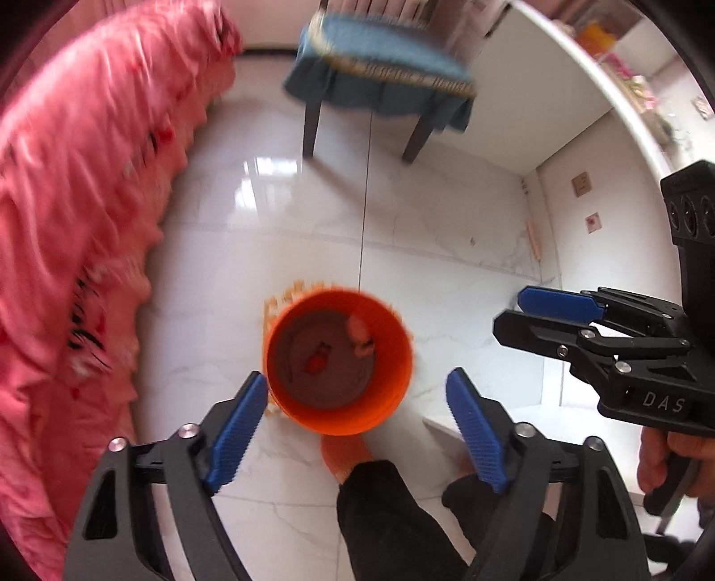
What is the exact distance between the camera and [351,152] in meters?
0.754

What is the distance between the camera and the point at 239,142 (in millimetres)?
682

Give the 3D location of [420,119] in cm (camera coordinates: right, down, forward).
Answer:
(17.3, -50.3, 61.3)

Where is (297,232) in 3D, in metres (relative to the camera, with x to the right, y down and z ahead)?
(-0.147, -0.185, 0.672)

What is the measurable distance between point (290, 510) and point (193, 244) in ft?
2.331

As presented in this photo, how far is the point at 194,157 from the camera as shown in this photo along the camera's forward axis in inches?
25.23

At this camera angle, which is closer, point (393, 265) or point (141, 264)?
point (141, 264)

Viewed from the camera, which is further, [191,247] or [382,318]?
[191,247]

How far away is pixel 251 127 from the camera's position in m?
0.699

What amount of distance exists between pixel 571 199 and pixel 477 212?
0.372m

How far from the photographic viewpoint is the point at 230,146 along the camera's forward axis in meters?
0.673

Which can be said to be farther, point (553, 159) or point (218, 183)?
point (553, 159)

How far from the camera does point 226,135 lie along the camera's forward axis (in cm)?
67.6

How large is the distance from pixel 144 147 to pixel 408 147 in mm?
712

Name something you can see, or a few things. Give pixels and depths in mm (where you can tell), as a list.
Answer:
- pale pink scrap (359, 333): 552 mm
- blue cushion (380, 58)
- pink ruffled cover (80, 223)
- orange bin (344, 418)
- white desk (558, 67)

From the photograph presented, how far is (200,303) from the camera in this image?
590mm

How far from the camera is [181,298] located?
580 millimetres

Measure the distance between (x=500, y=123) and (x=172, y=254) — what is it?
1.078 m
